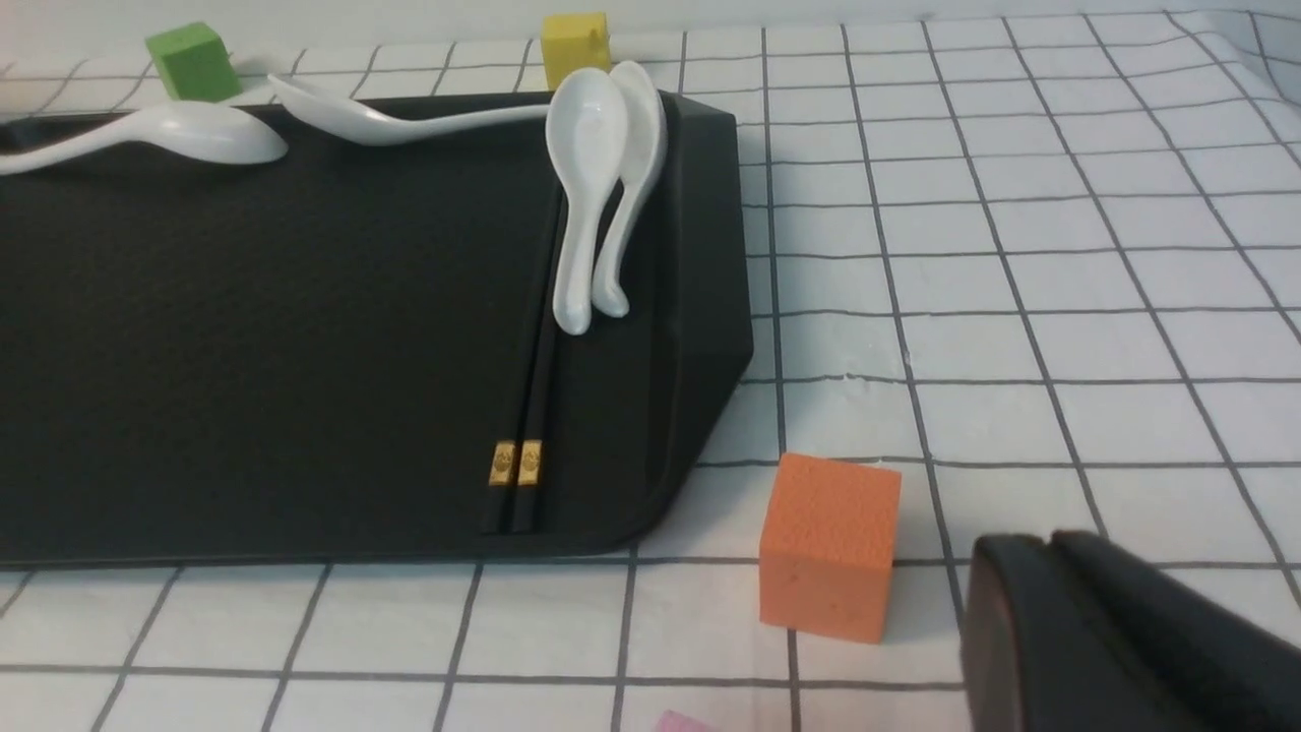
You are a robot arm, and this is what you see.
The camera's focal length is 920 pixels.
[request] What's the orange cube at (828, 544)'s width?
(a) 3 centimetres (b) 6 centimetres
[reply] a
